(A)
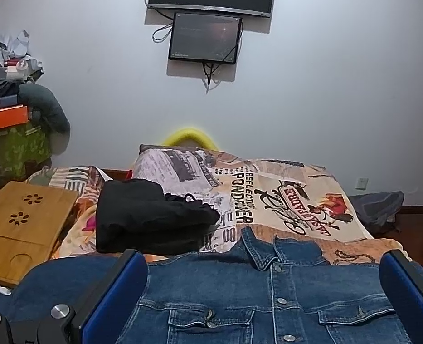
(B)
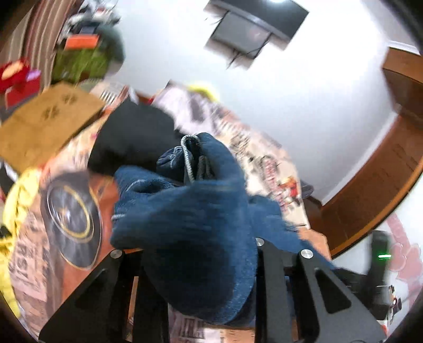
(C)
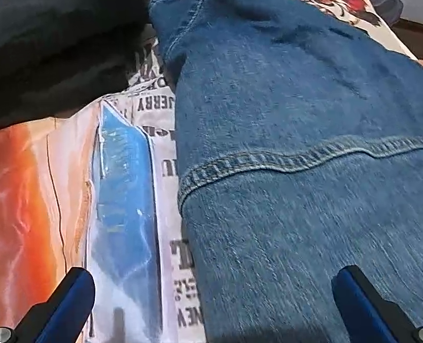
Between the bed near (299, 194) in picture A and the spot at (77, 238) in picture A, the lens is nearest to the spot at (77, 238) in picture A.
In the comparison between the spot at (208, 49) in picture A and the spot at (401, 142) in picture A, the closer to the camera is the spot at (208, 49) in picture A.
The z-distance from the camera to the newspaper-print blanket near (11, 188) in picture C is 0.2 metres.
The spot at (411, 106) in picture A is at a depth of 1.6 metres.
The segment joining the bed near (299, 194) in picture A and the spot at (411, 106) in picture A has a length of 1.5 metres.
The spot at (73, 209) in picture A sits 0.9 metres from the camera.
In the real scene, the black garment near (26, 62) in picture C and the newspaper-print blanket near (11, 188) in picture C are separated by 0.1 metres, point to point.
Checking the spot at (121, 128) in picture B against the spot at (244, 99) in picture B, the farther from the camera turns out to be the spot at (244, 99) in picture B.
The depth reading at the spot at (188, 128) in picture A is 1.7 metres.
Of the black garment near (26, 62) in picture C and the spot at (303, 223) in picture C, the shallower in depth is the spot at (303, 223) in picture C.
